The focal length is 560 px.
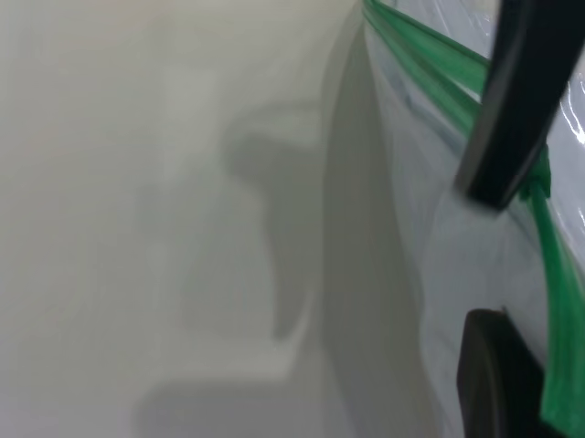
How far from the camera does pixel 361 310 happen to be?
28.8 cm

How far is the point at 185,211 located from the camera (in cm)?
29.6

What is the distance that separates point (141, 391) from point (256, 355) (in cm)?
5.6

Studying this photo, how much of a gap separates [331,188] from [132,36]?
0.147m

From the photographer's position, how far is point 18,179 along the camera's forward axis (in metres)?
0.292

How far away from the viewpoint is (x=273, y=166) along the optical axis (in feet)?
1.016

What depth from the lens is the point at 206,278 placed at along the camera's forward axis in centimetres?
28.5

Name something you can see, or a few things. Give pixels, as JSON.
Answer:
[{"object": "green strip", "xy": [548, 265]}]

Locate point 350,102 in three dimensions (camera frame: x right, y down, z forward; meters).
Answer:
(0.030, -0.072, 0.329)

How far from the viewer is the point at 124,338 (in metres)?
0.271

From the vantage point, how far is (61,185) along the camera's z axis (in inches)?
11.55

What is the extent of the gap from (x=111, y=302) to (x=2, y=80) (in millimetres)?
141

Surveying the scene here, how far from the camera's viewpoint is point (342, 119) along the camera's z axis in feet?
1.064

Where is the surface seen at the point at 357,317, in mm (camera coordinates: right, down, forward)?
(30, 47, 286)
